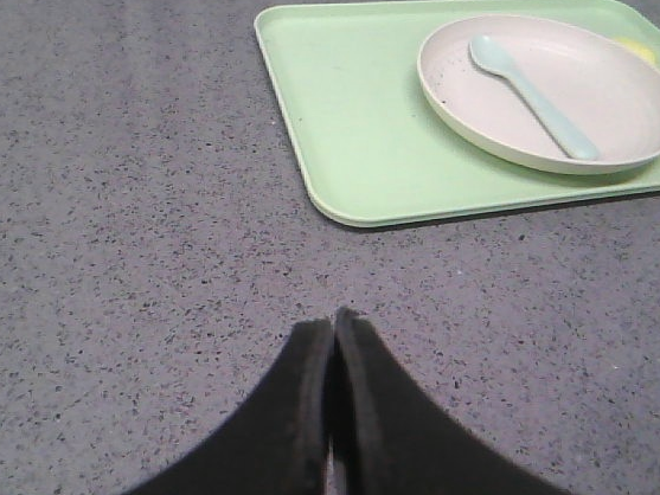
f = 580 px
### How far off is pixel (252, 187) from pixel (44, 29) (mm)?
roughly 248 mm

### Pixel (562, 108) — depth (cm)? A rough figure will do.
roughly 45 cm

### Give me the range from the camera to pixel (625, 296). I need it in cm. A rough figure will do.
roughly 33 cm

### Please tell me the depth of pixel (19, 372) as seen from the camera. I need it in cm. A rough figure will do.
roughly 27 cm

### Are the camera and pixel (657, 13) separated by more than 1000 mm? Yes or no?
no

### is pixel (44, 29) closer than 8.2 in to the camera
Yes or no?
no

